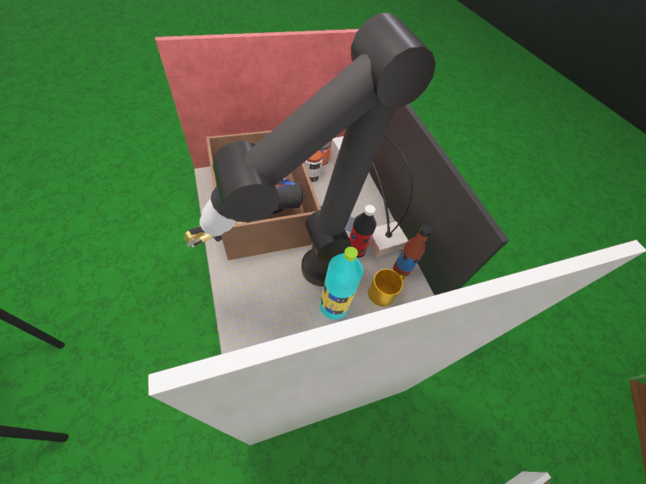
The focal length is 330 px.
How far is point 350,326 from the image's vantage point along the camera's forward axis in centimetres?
38.1

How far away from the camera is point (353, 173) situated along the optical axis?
2.232ft

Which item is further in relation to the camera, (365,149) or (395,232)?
(395,232)

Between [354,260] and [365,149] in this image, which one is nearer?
[365,149]

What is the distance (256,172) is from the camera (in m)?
0.55

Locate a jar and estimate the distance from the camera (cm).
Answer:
(314,166), 120.8 cm

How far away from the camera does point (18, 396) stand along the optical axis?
4.300ft

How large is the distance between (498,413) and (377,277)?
3.230 feet

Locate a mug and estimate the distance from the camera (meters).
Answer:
(386, 285), 1.060 meters

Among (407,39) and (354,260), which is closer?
(407,39)

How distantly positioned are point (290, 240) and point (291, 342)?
713 millimetres

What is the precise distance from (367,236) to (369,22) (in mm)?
595

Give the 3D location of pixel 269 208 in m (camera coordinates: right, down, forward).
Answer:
(-0.097, -0.061, 0.593)

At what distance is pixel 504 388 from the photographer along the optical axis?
1.52 metres

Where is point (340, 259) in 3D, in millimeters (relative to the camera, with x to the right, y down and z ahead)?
(41, 41, 776)

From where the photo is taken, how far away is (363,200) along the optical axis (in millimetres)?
1260

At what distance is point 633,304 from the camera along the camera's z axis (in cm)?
184.9

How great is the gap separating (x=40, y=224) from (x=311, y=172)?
5.136ft

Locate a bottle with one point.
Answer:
[341,284]

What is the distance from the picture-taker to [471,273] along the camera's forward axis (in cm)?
95.0
